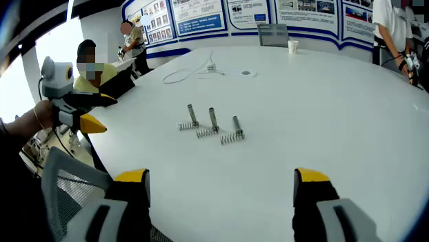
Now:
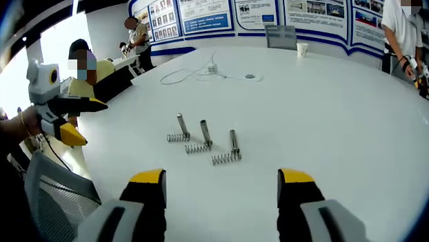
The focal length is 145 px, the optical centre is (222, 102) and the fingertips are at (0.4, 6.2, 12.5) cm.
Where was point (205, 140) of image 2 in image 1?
[212, 125]
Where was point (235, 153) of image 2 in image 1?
[239, 134]
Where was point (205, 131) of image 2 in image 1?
[212, 117]
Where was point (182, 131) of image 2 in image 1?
[192, 119]
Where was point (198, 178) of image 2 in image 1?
[210, 156]
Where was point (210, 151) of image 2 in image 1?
[217, 134]
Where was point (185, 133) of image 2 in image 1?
[194, 121]
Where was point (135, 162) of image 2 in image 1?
[148, 151]
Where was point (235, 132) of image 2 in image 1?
[237, 118]
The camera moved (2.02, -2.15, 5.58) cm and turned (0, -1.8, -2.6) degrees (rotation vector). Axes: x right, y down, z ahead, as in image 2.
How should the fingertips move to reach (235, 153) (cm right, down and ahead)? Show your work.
Match in image 1: (239, 134)
Lens distortion: too large to triangulate
Depth ≈ 24.8 cm
Right of the camera ≈ 2.3 cm
Down from the camera ≈ 9.2 cm
Offset = (right, down, depth) - fingertips = (2.3, 9.2, 24.8) - (0.4, 6.2, 12.5) = (1.9, 3.0, 12.3) cm
Between the fingers? no
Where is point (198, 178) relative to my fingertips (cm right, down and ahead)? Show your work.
Match in image 1: (210, 156)
Lens distortion: too large to triangulate
Depth ≈ 21.8 cm
Right of the camera ≈ -4.0 cm
Down from the camera ≈ 12.7 cm
Offset = (right, down, depth) - fingertips = (-4.0, 12.7, 21.8) - (0.4, 6.2, 12.5) = (-4.4, 6.5, 9.3) cm
Between the fingers? no
